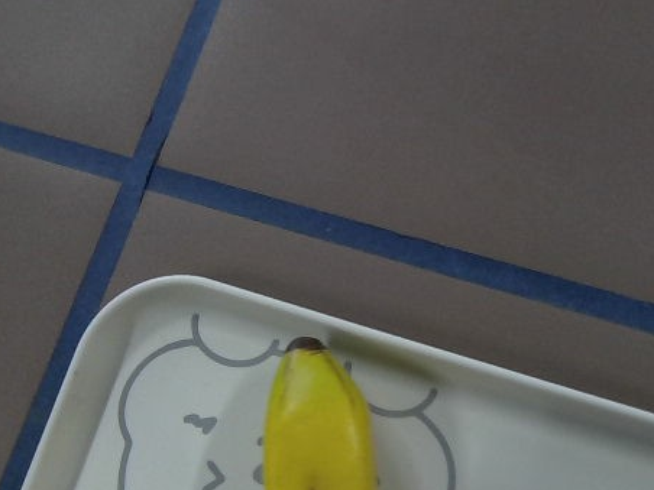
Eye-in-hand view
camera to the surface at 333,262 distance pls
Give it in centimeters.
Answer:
23.1 centimeters
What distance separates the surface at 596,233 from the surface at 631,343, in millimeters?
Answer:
38 millimeters
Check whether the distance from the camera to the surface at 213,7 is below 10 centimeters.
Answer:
no
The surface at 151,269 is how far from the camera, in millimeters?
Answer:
239 millimeters
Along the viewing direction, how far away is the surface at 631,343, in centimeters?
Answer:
21.0 centimeters
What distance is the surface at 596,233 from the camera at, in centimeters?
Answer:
22.1 centimeters
